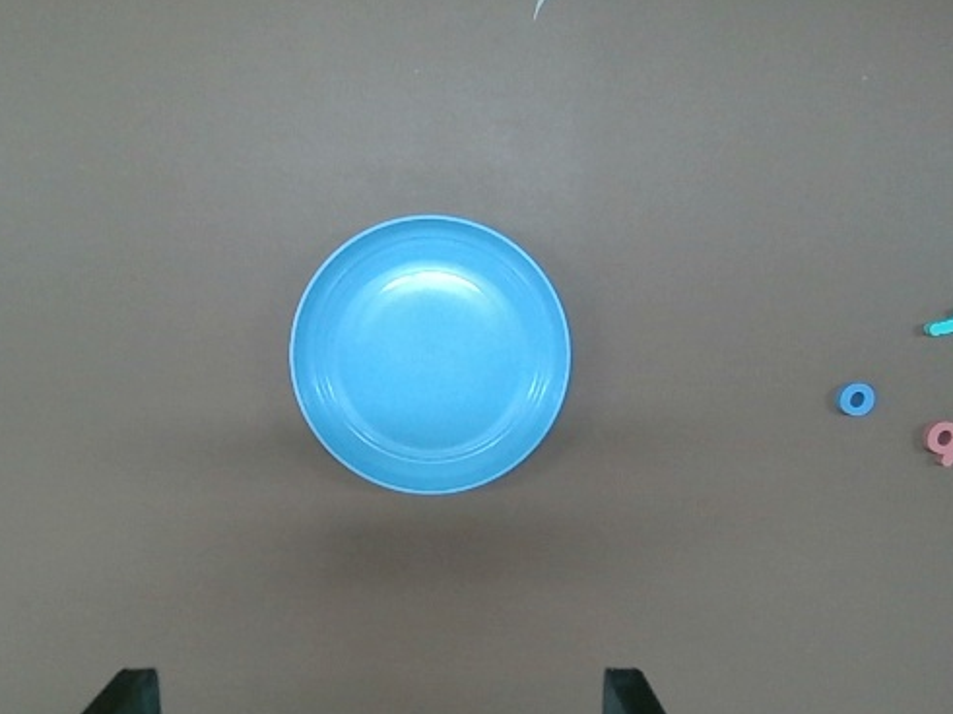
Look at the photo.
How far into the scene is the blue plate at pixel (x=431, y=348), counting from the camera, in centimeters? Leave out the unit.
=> 54.7
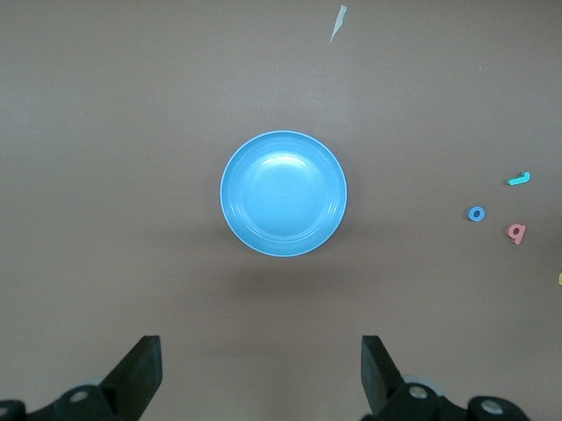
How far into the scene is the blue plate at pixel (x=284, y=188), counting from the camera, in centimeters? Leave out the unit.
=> 54.6
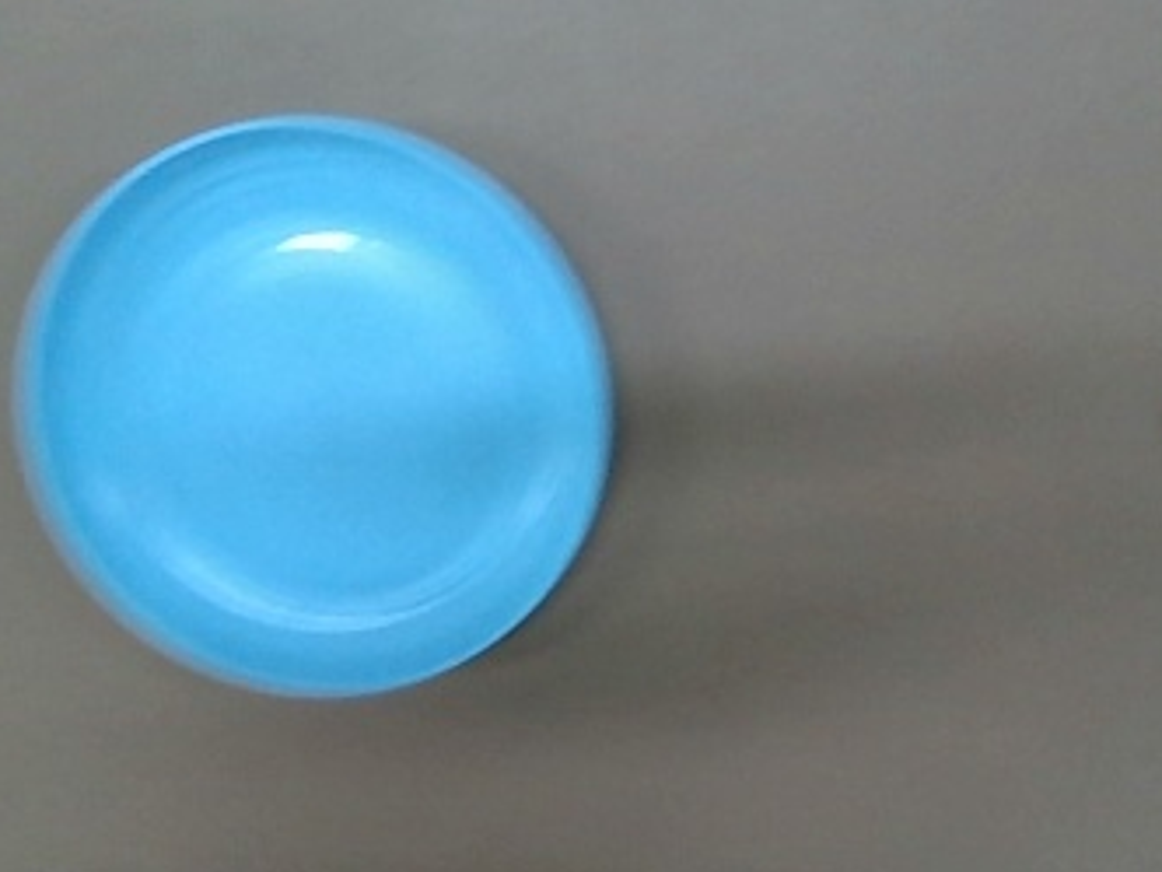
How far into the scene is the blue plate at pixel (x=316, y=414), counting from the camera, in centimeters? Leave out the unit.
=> 47.5
